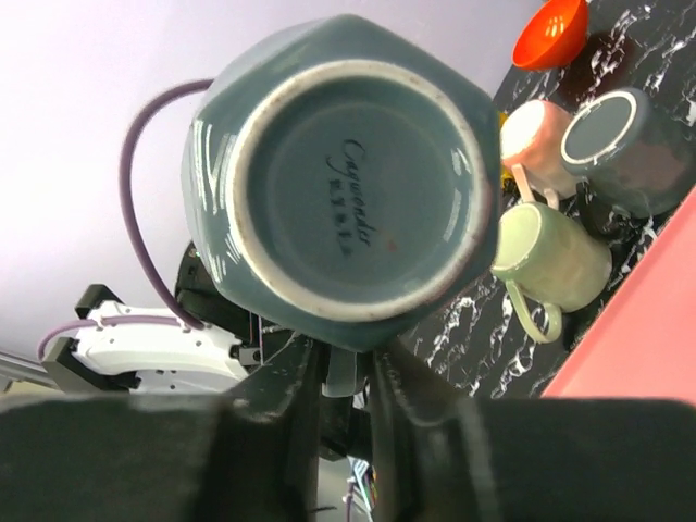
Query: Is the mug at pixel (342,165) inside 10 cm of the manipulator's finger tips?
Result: yep
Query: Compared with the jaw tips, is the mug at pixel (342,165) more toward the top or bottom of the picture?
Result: top
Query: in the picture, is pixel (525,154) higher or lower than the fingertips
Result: higher
